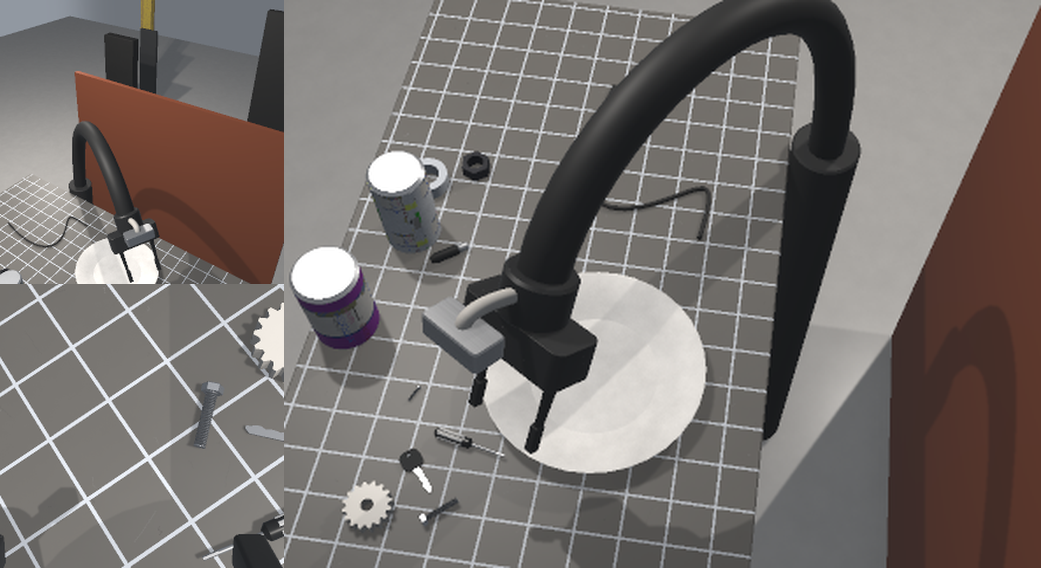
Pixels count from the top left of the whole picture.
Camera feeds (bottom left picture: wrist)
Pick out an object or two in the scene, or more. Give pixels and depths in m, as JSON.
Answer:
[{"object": "bolt", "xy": [207, 411], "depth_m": 0.287}]

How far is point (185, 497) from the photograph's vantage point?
286 millimetres

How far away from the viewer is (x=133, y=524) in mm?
285

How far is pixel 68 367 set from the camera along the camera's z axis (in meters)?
0.313

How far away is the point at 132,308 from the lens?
319 millimetres

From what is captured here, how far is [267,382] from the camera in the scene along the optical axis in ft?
0.979

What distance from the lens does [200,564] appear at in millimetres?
277
